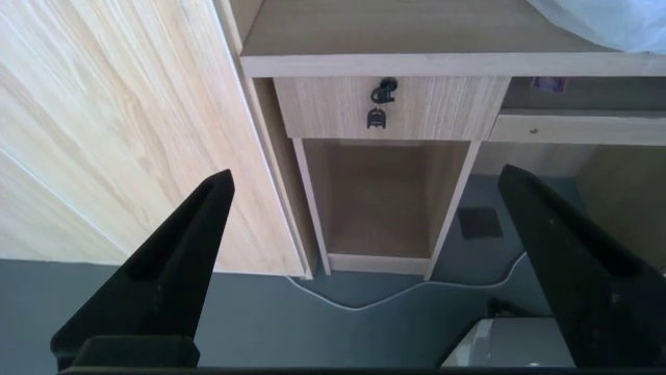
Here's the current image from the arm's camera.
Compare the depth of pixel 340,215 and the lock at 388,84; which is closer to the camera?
the lock at 388,84
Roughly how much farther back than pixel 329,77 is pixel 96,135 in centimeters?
7.8 cm
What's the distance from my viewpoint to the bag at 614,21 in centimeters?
36.6 cm
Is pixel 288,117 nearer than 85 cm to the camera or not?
yes
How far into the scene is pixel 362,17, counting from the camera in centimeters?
44.9 cm
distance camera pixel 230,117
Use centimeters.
46.1 cm
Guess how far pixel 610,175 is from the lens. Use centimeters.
94.3 cm
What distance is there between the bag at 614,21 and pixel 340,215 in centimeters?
69.0 cm
